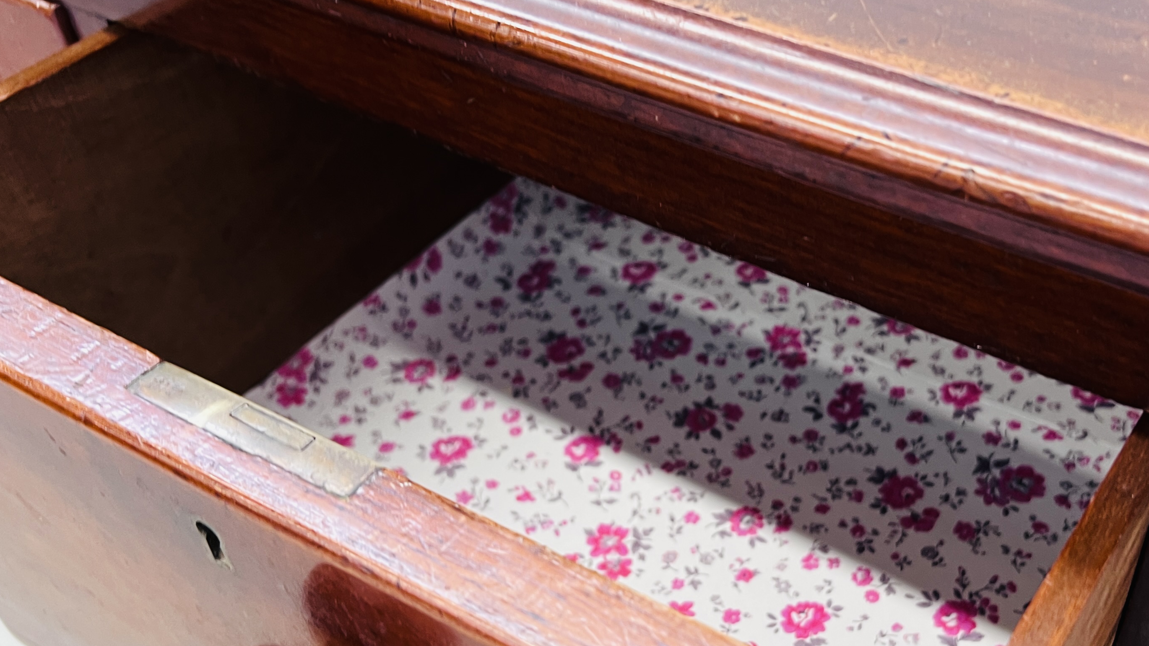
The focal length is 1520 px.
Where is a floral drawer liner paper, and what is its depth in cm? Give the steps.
Position in the image: (722, 438)
Edges: (344, 316), (1054, 560)
Apparent span = sqrt((1054 - 344)^2 + (560 - 316)^2) = 751 px
True span ≈ 29.0 cm
Depth = focal length * true span / apparent span = 1520 * 29.0 / 751 = 58.7 cm
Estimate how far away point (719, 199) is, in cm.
37.6
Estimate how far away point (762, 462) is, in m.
0.58
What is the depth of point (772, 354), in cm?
62.6
